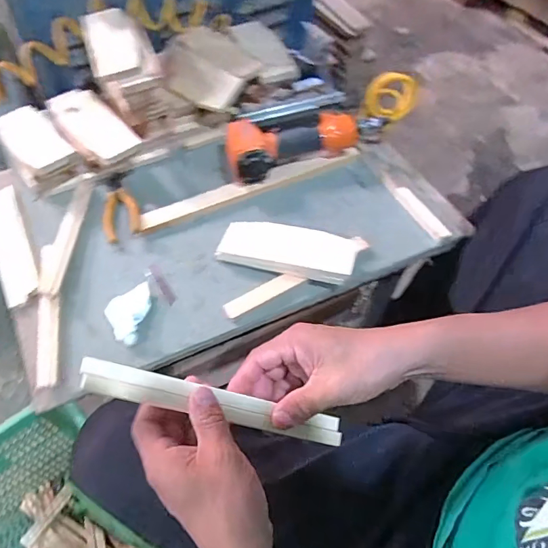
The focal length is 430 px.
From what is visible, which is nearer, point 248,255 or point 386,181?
point 248,255

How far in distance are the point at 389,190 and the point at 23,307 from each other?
57.9cm

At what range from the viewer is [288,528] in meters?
0.38

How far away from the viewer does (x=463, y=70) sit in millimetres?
1768

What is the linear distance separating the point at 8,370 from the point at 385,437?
93.2 cm

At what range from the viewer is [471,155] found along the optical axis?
4.982ft

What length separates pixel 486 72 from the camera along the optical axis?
177.2cm

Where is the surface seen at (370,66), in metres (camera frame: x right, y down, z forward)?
(0.295, -0.659, 1.521)

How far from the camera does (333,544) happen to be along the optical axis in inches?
14.79

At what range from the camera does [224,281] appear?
60.9 centimetres

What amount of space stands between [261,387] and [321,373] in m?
0.06

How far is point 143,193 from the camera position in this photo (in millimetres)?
710

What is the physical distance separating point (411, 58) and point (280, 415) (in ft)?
5.87

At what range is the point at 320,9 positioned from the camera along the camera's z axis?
1515 millimetres

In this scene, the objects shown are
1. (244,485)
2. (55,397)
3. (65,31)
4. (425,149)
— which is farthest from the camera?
(425,149)

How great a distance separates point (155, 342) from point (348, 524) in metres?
0.31

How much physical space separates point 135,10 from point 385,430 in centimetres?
85.5

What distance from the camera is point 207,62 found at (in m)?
0.79

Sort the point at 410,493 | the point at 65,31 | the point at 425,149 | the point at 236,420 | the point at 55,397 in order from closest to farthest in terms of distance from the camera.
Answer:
the point at 236,420 → the point at 410,493 → the point at 55,397 → the point at 65,31 → the point at 425,149

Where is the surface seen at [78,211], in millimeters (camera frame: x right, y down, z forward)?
(-318, -101, 672)

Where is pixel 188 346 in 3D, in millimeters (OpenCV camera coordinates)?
(-114, 97, 552)

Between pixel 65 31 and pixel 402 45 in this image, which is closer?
pixel 65 31
